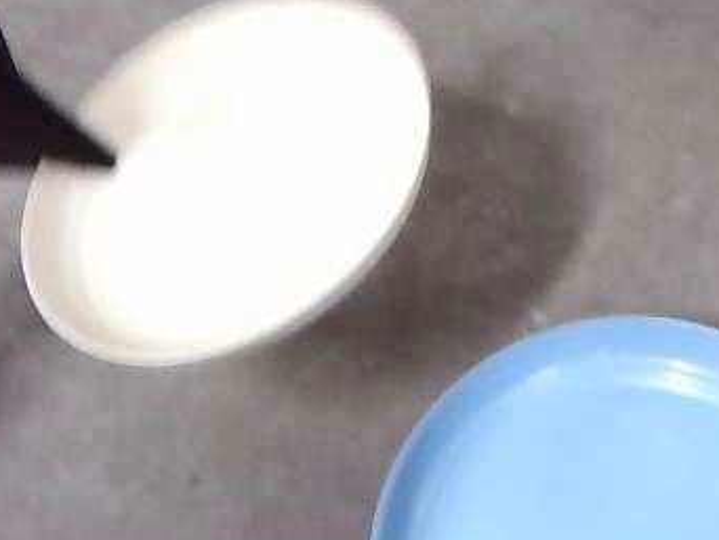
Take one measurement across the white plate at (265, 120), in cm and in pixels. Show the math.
True span ~ 20.3 cm
Edges: (27, 278), (426, 79)
Span in pixels = sqrt((426 - 27)**2 + (278 - 79)**2) = 446 px
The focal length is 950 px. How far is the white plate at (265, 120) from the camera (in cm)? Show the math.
Distance = focal length * true span / span in pixels = 950 * 20.3 / 446 = 43.2 cm
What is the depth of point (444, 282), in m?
0.484
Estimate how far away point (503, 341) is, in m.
0.457
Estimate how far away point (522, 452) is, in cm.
41.7
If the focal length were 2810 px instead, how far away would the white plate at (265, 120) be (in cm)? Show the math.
Distance = focal length * true span / span in pixels = 2810 * 20.3 / 446 = 127.9 cm
